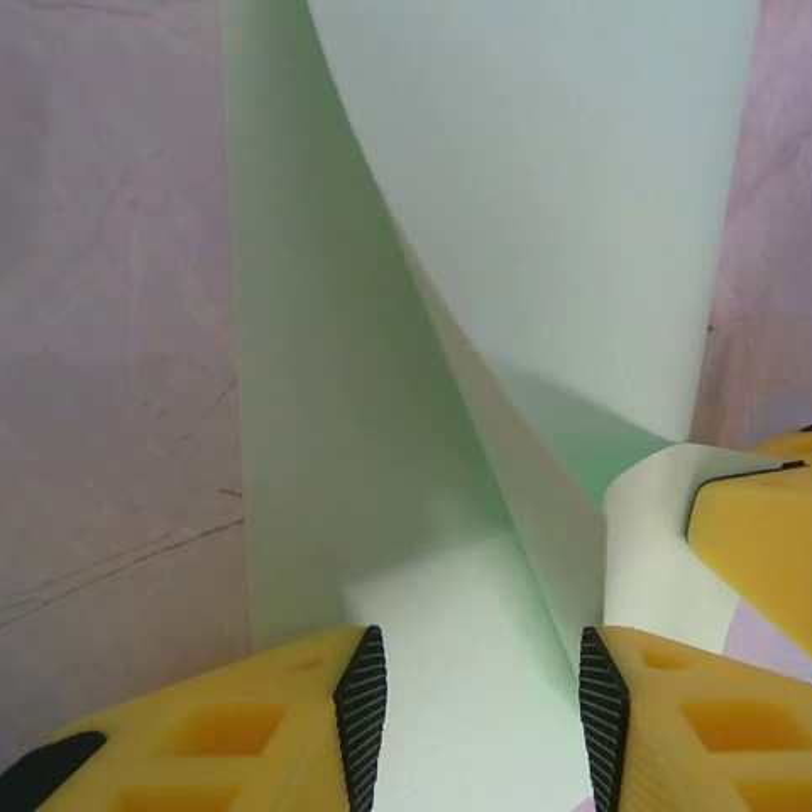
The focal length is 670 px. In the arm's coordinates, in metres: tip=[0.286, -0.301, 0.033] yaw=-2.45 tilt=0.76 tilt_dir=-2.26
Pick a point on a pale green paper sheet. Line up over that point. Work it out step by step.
Pale green paper sheet: at (562, 286)
Where the gripper would land: (417, 614)
Offset right in the image ≈ 0.029 m
Offset up in the image ≈ 0.047 m
Image right, in the arm's axes = (cos(yaw), sin(yaw)) = (cos(-2.45), sin(-2.45)) = (-0.770, -0.638)
Image up, in the arm's axes = (-sin(yaw), cos(yaw)) = (0.638, -0.770)
Move = offset right × image right + offset up × image up = 0.029 × (-0.770, -0.638) + 0.047 × (0.638, -0.770) = (0.008, -0.055) m
Target = tip + move = (0.286, -0.301) + (0.008, -0.055) = (0.294, -0.356) m
Distance to move = √(0.008² + (-0.055)²) = 0.056 m
Lined up to begin with (within 0.02 m)? 0.056 ≥ 0.02, so no
